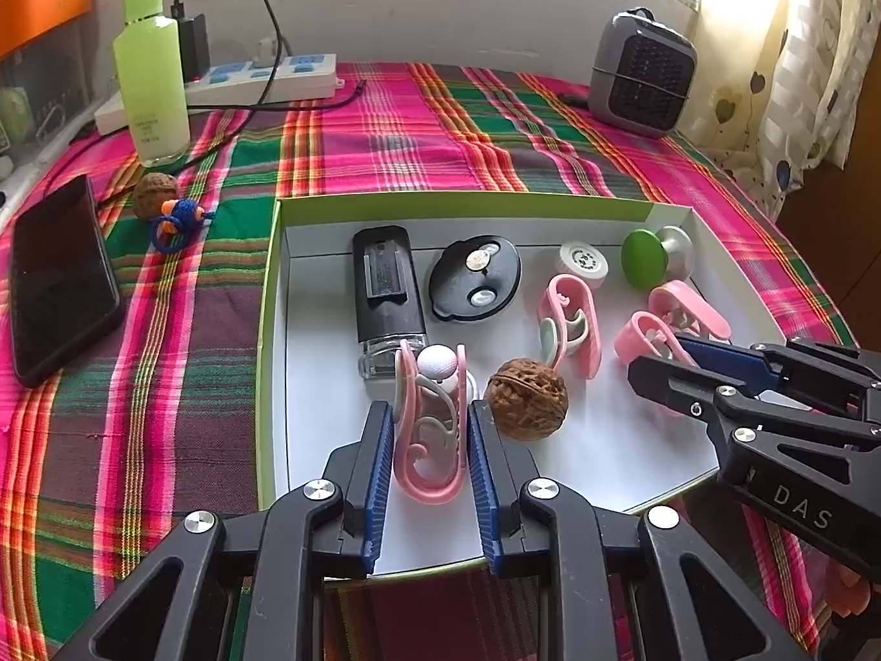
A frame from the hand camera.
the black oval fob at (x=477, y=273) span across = 3.9 centimetres.
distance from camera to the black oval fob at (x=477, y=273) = 16.5 centimetres.
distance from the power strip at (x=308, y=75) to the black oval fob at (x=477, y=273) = 26.3 centimetres.
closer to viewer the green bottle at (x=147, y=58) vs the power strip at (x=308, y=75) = The green bottle.
